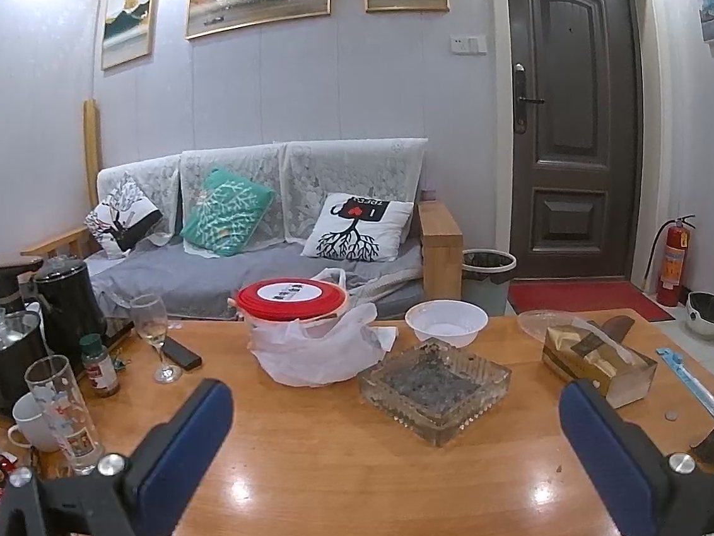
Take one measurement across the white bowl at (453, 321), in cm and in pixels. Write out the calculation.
Physical size: about 14.0 cm
Edges: (406, 314), (482, 328)
Apparent size = sqrt((482 - 406)^2 + (328 - 314)^2) = 77 px
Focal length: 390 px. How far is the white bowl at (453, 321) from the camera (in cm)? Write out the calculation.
Distance = focal length * physical size / apparent size = 390 * 14.0 / 77 = 70.9 cm
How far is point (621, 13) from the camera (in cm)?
168.2
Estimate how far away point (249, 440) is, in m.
0.421
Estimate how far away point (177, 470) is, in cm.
7.4
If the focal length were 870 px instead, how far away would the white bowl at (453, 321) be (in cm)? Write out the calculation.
Distance = focal length * physical size / apparent size = 870 * 14.0 / 77 = 158.2 cm
